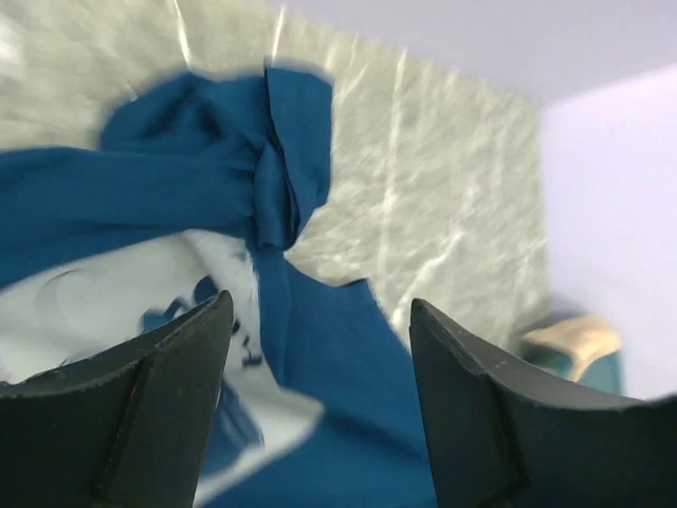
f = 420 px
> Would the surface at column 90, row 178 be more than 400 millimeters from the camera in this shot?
No
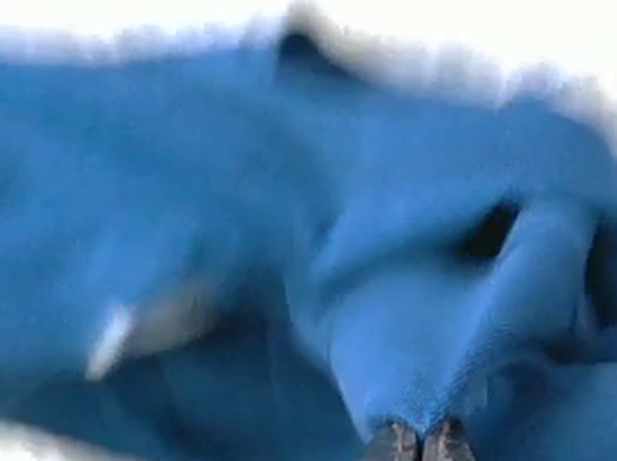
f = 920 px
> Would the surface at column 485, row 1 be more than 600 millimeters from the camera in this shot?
No
